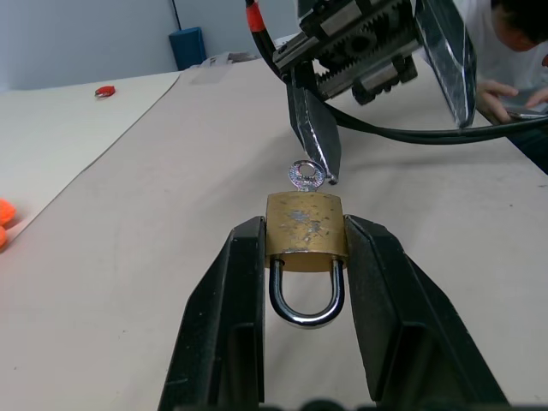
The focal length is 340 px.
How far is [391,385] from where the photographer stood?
68 millimetres

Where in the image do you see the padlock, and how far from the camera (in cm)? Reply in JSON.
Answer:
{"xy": [302, 225], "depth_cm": 9.5}

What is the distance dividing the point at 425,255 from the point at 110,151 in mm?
323

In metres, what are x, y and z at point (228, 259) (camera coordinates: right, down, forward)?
(-0.010, 0.012, 0.077)

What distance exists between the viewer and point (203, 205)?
24.8 centimetres

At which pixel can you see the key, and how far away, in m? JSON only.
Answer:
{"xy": [310, 175], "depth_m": 0.126}

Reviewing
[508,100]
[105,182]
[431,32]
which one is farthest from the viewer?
[508,100]

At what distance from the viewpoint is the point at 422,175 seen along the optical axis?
23.4 cm

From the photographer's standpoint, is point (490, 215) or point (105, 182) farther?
point (105, 182)

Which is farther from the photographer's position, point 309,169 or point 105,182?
point 105,182

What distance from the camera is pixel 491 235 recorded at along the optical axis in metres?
0.183

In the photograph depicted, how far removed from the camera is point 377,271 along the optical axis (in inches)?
2.81

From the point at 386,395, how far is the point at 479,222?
0.518 ft

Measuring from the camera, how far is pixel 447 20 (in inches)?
4.66

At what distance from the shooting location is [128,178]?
0.302 m

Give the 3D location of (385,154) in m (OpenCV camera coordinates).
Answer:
(0.086, -0.040, 0.258)

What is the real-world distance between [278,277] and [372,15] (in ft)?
0.413

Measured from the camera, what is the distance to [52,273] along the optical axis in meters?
0.216

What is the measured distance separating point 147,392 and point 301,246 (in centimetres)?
10.4
